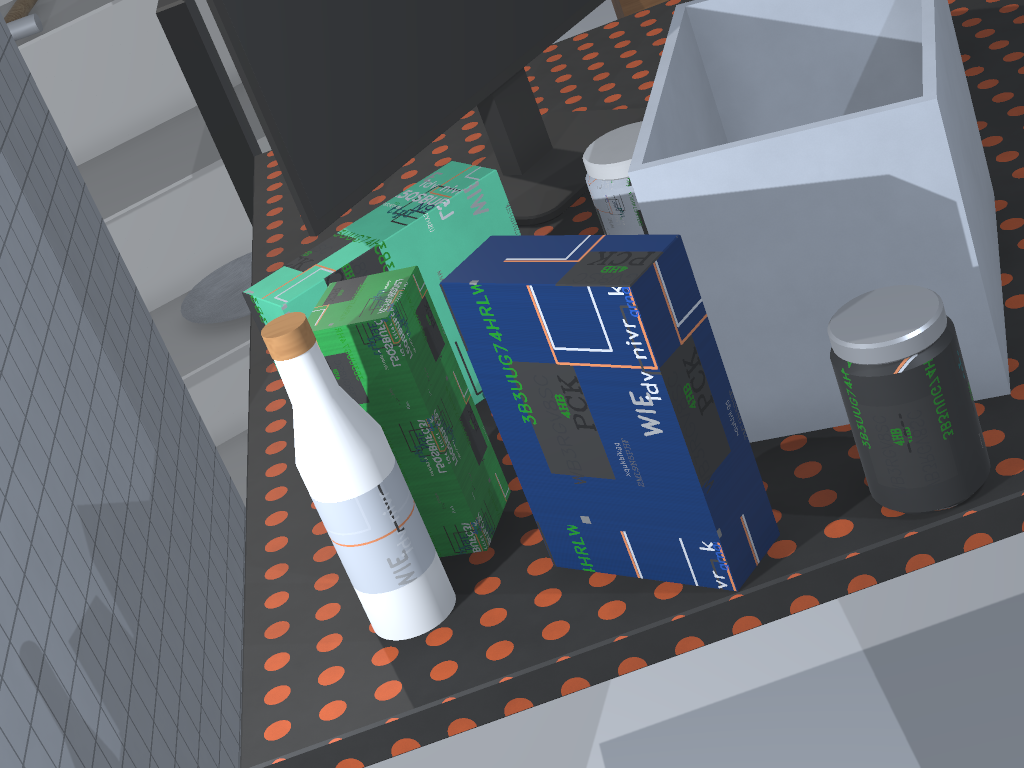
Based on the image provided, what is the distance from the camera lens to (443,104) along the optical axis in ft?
5.673

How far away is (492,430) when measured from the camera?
1439mm

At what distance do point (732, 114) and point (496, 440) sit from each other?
32.5 cm

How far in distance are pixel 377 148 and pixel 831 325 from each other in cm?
64.1

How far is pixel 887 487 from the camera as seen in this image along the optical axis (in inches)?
45.56

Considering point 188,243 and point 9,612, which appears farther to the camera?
point 188,243

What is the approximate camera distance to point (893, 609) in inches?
89.76

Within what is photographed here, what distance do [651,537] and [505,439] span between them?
0.373 feet

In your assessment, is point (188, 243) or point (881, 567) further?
point (188, 243)

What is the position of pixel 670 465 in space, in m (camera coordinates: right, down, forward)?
(0.096, 0.049, 1.125)

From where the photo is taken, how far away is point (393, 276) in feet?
4.133

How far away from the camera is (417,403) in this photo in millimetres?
1239

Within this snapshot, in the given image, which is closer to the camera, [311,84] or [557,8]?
[311,84]

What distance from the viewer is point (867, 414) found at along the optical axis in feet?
3.710

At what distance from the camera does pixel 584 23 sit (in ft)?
15.046

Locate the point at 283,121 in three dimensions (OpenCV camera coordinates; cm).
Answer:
(-19.4, -22.3, 158.1)

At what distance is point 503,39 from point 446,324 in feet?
1.455

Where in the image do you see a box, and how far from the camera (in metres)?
(614,405), 1.122 metres
